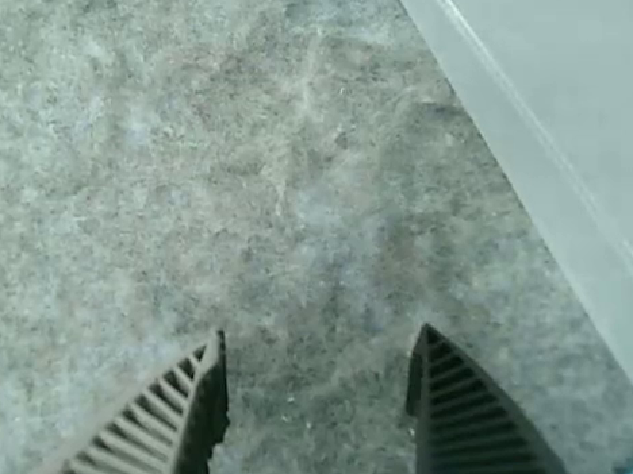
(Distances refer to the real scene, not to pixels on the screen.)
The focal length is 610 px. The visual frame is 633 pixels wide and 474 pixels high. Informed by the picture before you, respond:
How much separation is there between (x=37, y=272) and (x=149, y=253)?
0.030m

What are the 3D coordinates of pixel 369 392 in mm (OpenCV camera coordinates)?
(12, 36, 141)

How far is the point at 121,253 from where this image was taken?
0.502 ft

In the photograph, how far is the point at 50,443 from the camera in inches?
5.59

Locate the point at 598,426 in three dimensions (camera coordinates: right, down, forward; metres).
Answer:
(0.062, 0.042, 0.136)

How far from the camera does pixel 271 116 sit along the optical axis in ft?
0.520

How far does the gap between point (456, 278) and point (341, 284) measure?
0.027 metres

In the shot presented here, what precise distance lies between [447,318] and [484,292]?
1.1cm

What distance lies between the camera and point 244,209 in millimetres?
153

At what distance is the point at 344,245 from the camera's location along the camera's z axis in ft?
0.489

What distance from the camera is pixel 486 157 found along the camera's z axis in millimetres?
152

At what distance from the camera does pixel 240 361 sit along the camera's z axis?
0.145 meters

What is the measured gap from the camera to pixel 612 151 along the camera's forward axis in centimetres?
15.0

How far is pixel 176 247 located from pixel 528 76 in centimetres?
9.8

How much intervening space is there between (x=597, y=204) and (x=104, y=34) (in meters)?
0.135

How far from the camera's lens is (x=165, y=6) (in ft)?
0.557

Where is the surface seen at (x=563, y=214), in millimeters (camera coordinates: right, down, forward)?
(58, -5, 147)

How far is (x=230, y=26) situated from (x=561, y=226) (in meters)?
0.099
